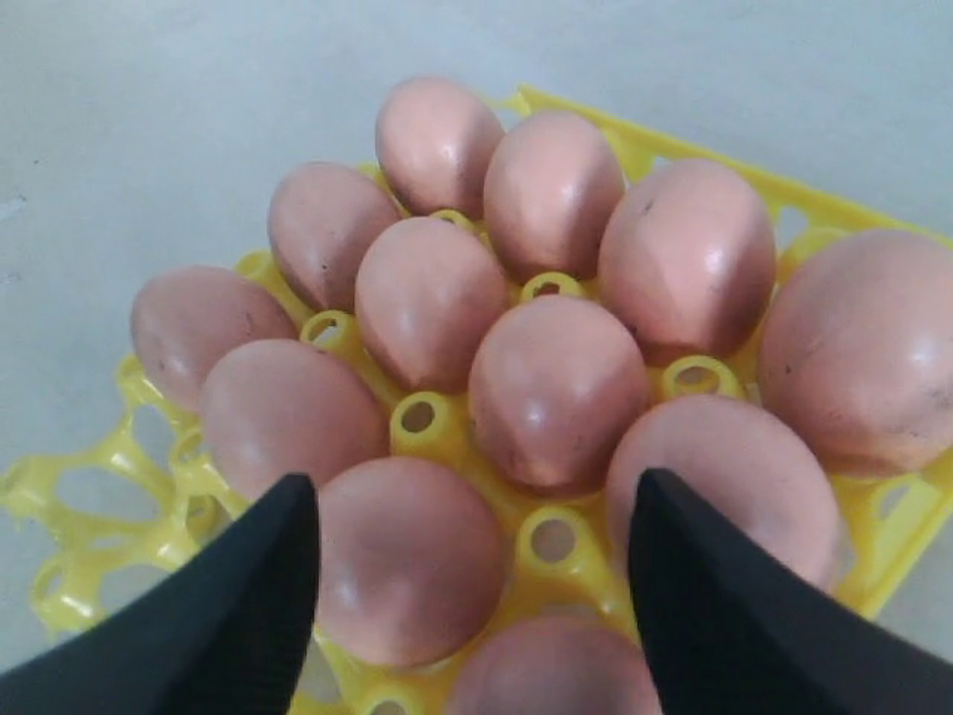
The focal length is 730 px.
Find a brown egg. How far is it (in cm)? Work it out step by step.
Position in the image: (554, 186)
Opposite edges: (549, 110), (559, 269)
Span in pixels = √((559 − 549)² + (269 − 110)²) = 159 px
True span ≈ 4.4 cm
Depth = focal length × true span ÷ span in pixels = 730 × 4.4 ÷ 159 = 20.2 cm
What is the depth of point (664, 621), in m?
0.102
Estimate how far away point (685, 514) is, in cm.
10.0
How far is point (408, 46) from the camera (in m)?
0.403
